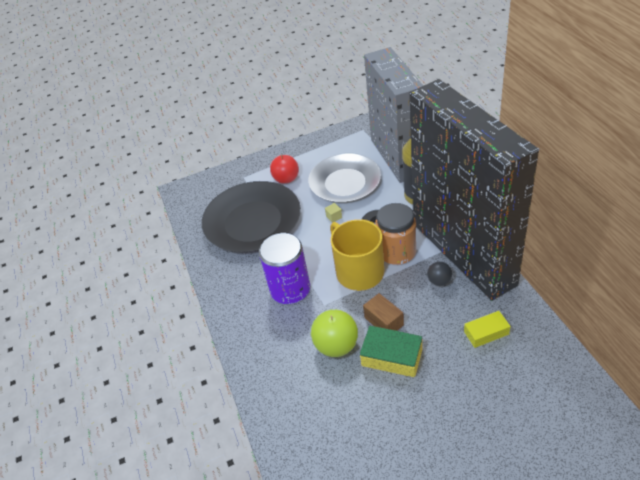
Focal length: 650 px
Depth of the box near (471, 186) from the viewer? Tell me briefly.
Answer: 98.4 centimetres or so.
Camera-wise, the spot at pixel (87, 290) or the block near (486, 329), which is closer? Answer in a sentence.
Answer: The block near (486, 329) is closer.
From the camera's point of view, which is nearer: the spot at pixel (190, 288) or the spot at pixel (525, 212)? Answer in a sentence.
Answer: That would be the spot at pixel (525, 212).
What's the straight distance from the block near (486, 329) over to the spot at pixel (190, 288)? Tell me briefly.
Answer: Looks like 161.2 centimetres.
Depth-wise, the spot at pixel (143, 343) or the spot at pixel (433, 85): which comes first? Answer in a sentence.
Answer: It looks like the spot at pixel (433, 85) is nearer.
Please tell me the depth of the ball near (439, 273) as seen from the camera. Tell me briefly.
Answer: Close to 110.0 centimetres.
